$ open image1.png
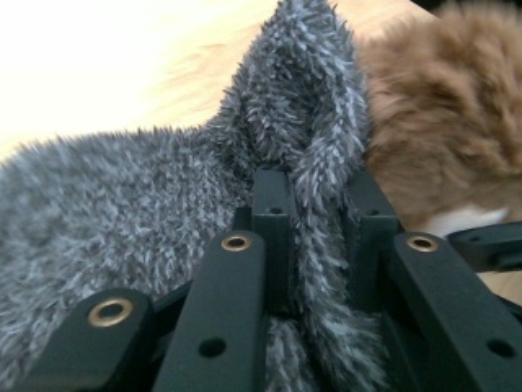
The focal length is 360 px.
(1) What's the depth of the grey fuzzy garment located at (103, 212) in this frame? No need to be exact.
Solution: Around 0.16 meters
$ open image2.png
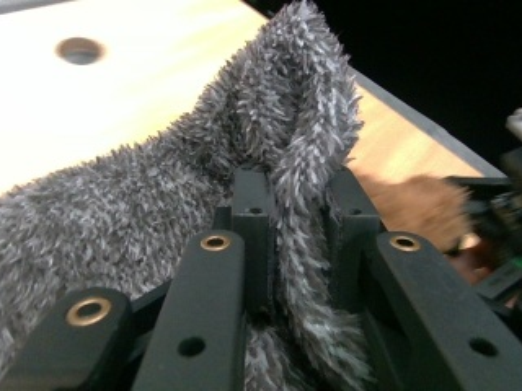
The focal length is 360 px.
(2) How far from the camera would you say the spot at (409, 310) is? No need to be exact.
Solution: Around 0.06 meters
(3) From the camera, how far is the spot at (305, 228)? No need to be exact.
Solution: Around 0.09 meters
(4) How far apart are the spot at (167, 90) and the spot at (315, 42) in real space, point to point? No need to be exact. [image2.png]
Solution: Around 0.29 meters
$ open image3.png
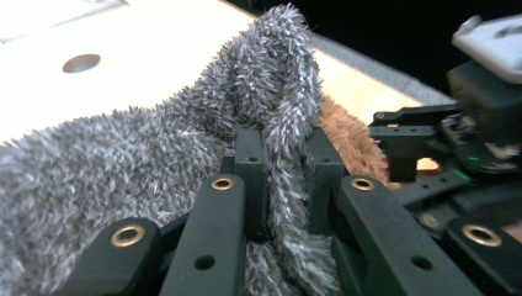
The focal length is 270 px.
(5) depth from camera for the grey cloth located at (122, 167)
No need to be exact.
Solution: Around 0.14 meters
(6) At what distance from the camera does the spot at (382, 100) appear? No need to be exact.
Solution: Around 0.33 meters
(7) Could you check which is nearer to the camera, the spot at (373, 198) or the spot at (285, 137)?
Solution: The spot at (373, 198)
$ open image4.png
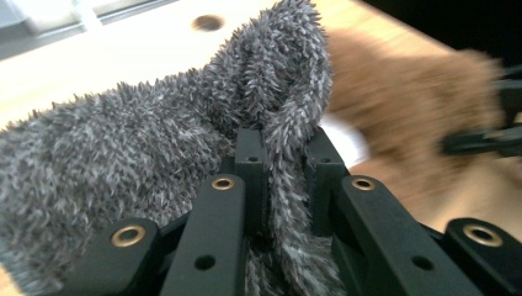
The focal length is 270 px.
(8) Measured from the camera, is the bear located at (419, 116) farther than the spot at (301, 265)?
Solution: Yes
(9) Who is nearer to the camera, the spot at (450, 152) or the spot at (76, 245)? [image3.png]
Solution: The spot at (76, 245)
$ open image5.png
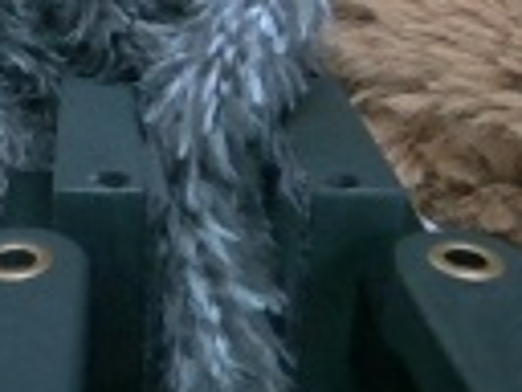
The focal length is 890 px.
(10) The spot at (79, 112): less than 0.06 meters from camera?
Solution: No
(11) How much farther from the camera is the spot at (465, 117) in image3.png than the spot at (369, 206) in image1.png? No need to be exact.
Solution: 0.06 meters
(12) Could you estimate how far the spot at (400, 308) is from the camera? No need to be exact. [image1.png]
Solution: Around 0.07 meters
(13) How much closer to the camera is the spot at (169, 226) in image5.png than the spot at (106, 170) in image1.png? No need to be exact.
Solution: 0.08 meters
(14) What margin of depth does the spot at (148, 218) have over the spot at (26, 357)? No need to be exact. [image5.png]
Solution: Around 0.02 meters
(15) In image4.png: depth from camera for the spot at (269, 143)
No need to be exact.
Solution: Around 0.10 meters
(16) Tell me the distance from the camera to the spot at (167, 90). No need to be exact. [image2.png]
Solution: Around 0.37 meters
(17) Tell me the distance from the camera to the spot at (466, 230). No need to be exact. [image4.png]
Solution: Around 0.06 meters
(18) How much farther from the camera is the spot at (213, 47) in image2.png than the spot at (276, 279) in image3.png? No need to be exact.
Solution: 0.35 meters
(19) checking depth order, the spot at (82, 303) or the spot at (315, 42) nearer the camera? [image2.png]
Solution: The spot at (82, 303)
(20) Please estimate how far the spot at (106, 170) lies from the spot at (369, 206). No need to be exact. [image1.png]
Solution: Around 0.14 meters
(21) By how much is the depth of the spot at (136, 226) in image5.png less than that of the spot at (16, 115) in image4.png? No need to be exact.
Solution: 0.21 meters
